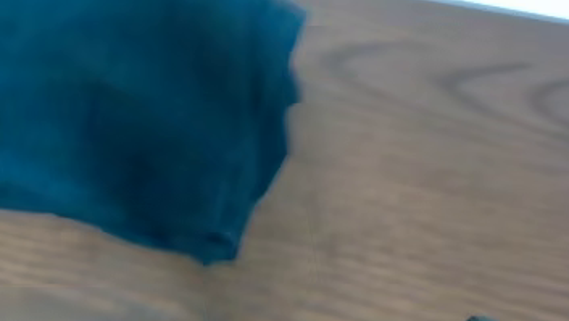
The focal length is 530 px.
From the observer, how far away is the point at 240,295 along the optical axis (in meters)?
0.41

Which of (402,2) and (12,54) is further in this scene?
(402,2)

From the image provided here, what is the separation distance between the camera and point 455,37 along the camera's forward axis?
56.0 centimetres

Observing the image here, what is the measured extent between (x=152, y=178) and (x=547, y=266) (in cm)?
34.7

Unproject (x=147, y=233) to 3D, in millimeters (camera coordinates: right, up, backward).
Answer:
(-107, -56, -395)

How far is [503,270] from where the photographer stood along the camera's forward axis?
0.47 metres

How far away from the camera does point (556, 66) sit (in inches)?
22.61

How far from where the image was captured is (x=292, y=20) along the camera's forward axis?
17.49 inches

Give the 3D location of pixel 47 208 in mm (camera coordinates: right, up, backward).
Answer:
(-181, -37, -379)

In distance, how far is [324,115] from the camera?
1.610 ft

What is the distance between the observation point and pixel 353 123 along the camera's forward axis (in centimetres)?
49.5

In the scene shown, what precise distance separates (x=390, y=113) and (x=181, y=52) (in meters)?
0.21

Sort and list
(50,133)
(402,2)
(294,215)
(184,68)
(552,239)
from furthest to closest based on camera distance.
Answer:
(402,2)
(552,239)
(294,215)
(184,68)
(50,133)

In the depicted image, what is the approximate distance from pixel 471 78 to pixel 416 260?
0.20m

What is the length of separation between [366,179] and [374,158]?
0.075 ft

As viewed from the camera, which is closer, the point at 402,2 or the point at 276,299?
the point at 276,299

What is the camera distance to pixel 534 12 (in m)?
0.59

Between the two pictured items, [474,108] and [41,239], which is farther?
[474,108]

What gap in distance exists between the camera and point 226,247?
1.308 ft

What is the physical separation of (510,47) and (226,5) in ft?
1.02

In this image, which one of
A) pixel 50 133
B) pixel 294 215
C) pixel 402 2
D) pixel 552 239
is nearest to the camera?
pixel 50 133

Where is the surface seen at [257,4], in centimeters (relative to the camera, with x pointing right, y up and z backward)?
(-2.4, 13.1, -44.1)

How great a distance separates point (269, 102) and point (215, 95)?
43 millimetres
